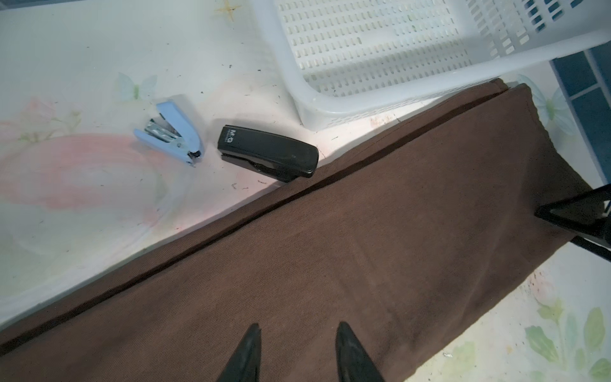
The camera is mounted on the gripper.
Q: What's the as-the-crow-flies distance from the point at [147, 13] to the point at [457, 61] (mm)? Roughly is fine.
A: 406 mm
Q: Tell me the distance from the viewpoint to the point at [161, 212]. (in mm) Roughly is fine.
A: 219 mm
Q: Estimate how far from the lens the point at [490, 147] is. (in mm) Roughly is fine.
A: 295 mm
